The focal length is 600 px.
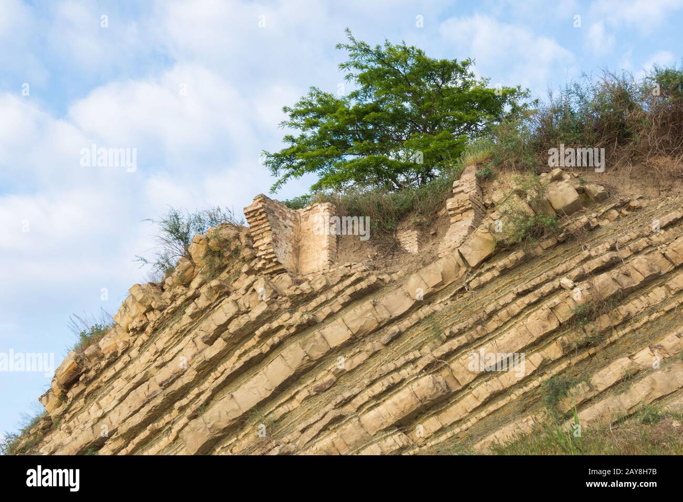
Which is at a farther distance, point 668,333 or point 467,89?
point 467,89

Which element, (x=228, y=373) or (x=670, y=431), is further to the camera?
(x=228, y=373)

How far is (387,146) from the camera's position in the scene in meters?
18.2

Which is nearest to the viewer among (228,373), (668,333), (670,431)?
(670,431)

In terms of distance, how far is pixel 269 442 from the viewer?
10.7 m

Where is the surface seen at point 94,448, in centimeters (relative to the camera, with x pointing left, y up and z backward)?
(525, -421, -1288)

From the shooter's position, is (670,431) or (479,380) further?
(479,380)

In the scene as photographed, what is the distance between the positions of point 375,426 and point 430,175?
9.03 m

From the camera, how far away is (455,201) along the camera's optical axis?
13.1 m

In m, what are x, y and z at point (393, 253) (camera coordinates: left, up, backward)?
(-1.18, -0.05, -13.66)

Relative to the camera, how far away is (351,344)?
11.7 metres

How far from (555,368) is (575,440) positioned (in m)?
1.93

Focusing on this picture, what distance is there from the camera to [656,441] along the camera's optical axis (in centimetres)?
783

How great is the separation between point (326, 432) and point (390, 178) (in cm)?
885

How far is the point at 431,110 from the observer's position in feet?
60.8

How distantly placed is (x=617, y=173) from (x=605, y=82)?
237 centimetres

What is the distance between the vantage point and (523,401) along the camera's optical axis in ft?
32.2

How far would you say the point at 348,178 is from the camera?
17172mm

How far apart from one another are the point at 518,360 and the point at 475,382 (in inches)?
32.1

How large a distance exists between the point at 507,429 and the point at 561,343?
1852mm

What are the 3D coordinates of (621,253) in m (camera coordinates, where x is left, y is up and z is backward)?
(-5.08, -0.05, -10.98)

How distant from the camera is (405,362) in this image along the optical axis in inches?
424

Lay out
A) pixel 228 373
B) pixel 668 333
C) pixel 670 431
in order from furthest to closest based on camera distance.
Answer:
pixel 228 373, pixel 668 333, pixel 670 431
